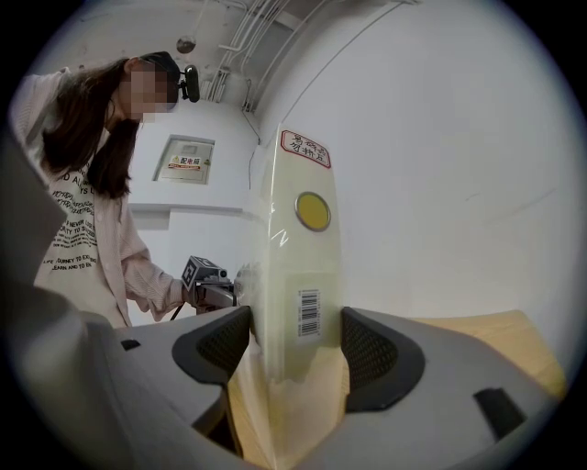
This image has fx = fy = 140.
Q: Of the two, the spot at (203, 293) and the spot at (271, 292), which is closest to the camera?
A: the spot at (271, 292)
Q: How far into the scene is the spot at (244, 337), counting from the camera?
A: 0.092 meters
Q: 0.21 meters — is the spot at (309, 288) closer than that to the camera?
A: yep
